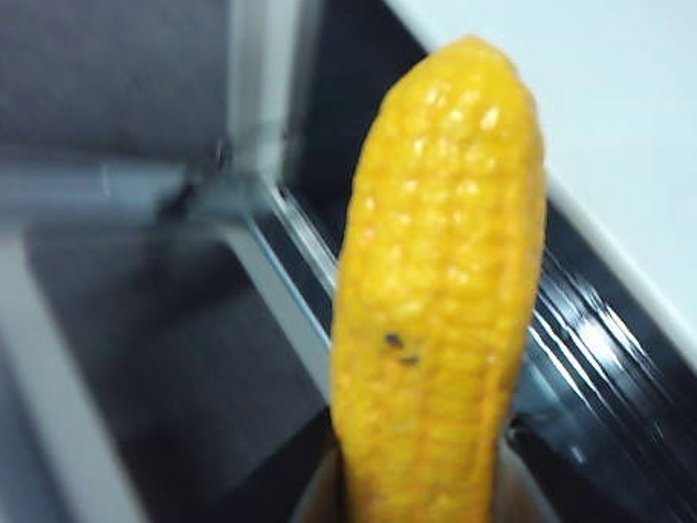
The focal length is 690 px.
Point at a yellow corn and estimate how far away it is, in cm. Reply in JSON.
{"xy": [439, 263], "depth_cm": 10.2}
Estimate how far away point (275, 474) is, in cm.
10.0
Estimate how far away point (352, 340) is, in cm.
10.9
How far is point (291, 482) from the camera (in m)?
0.097
